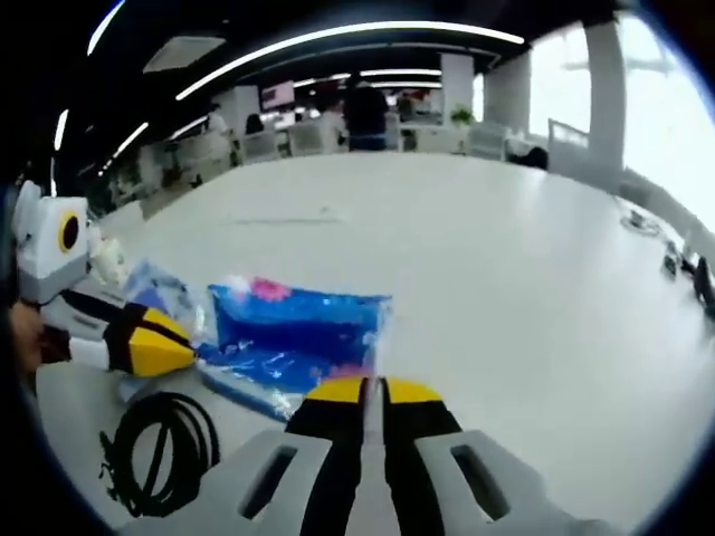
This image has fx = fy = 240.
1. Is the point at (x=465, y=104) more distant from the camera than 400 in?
No.
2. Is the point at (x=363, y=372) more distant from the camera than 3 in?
Yes.
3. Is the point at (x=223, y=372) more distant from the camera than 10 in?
No.
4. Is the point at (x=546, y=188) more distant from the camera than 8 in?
Yes.
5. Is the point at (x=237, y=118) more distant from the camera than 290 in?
No.
